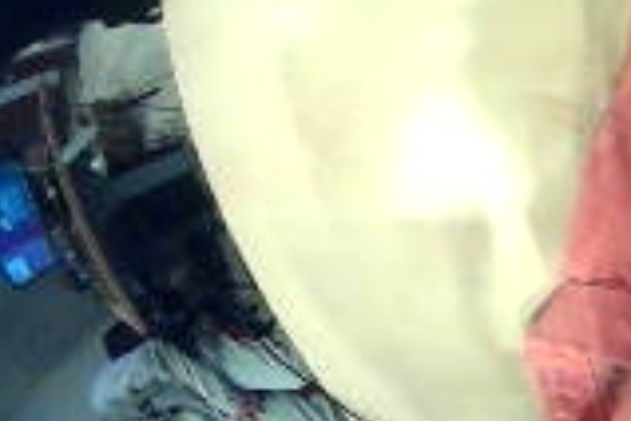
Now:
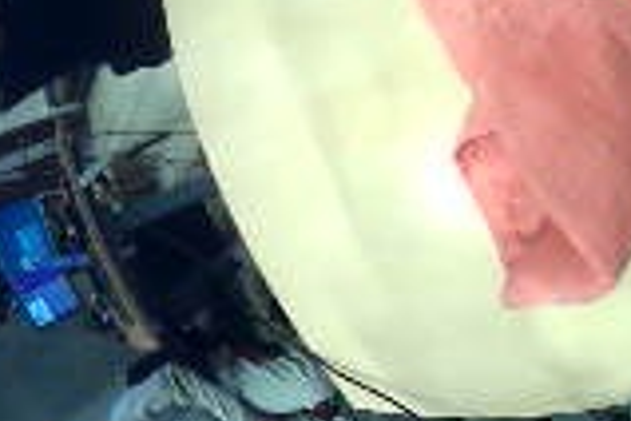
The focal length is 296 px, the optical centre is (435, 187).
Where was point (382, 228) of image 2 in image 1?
[431, 340]
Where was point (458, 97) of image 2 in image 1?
[549, 269]
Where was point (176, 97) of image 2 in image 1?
[168, 49]
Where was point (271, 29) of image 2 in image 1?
[319, 114]
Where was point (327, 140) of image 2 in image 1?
[384, 261]
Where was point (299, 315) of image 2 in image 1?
[318, 367]
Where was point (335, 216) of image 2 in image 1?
[379, 319]
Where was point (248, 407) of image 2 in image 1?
[228, 383]
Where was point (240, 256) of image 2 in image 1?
[219, 220]
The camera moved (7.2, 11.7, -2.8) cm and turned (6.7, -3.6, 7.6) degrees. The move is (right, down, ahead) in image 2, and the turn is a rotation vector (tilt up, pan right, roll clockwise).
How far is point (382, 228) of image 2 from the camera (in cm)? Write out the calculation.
Same point in image 1: (431, 340)
Lens distortion: too large to triangulate
Estimated depth ≈ 23.9 cm
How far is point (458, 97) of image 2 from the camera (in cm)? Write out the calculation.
Same point in image 1: (549, 269)
Lens distortion: small
Without the rotation = (549, 269) rotated by (-6.7, 3.6, -7.6) degrees = (589, 292)
Parallax in y = 292 - 97 = 195 px
Pixels from centre = 292 - 187 = 105 px
Depth = (focal length * move down - pixels from centre * move ahead) / parallax = (296 * 11.7 - 105 * (-2.8)) / 195 = (3463.2 - (-294)) / 195 = 3757.2 / 195 = 19.3 cm
